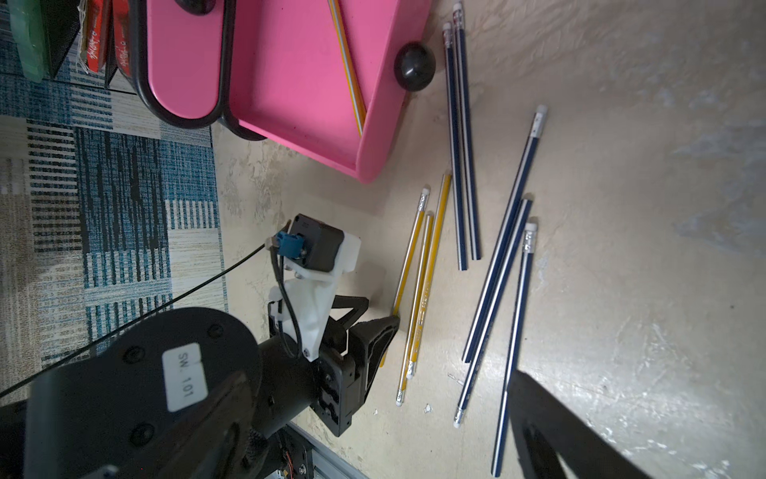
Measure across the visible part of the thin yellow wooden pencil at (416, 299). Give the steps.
True span ~ 19.6 cm
Edge pixels: (399, 405), (430, 212)
Apparent span = sqrt((430 - 399)**2 + (405 - 212)**2) = 195 px
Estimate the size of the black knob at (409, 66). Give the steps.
True span ~ 3.0 cm
Edge pixels: (394, 66), (435, 66)
Apparent span = 435 - 394 = 41 px
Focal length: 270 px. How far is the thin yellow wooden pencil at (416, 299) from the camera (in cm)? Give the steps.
Depth = focal length * true span / apparent span = 270 * 19.6 / 195 = 27.1 cm
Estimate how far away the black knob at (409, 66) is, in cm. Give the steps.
Depth = focal length * true span / apparent span = 270 * 3.0 / 41 = 19.8 cm
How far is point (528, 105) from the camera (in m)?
0.19
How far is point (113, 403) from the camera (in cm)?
9.2
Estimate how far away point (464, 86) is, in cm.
21.6
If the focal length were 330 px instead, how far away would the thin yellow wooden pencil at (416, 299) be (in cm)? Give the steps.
Depth = focal length * true span / apparent span = 330 * 19.6 / 195 = 33.2 cm
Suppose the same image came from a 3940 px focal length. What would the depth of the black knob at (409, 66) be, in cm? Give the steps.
Depth = focal length * true span / apparent span = 3940 * 3.0 / 41 = 288.3 cm
